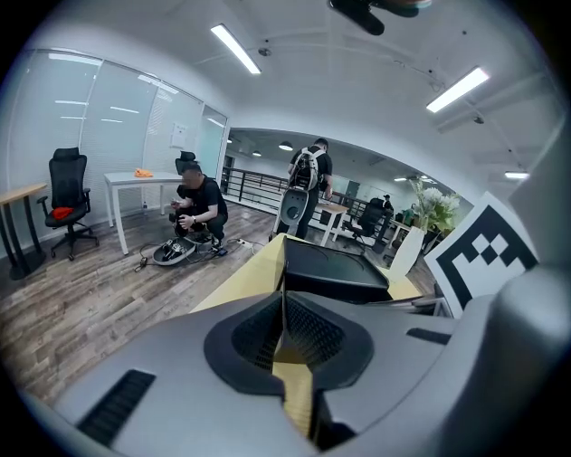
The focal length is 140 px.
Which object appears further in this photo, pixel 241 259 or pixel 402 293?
pixel 241 259

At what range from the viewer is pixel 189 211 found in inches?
49.00

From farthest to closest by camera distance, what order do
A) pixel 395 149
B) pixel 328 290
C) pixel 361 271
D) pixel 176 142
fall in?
pixel 395 149 > pixel 176 142 > pixel 361 271 > pixel 328 290

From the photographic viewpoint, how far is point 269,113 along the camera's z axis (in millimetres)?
2640

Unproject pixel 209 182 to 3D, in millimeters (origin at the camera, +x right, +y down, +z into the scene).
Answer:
(-724, -442, 1173)

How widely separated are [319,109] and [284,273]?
343.9cm

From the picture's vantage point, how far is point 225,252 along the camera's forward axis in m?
1.41

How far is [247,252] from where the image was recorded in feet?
5.10

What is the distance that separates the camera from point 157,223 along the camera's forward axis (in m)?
1.54

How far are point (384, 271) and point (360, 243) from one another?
2.52m

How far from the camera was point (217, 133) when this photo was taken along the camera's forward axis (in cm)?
273.8

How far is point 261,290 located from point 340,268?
0.514ft

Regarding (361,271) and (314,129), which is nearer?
(361,271)

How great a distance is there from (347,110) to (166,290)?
12.763 feet

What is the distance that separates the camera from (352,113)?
7.158 feet

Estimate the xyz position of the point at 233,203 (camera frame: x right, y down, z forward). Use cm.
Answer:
(-141.6, -69.9, 359.7)

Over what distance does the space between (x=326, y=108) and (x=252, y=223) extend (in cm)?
286.7

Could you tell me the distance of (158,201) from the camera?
1.94 m

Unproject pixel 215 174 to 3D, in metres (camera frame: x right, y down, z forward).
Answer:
(-1.835, -1.438, 3.252)

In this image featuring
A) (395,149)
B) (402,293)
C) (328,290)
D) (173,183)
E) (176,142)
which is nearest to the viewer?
(328,290)

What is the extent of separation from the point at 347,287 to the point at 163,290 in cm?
120.1

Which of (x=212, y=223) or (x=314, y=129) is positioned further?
(x=314, y=129)

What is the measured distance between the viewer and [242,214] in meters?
2.82
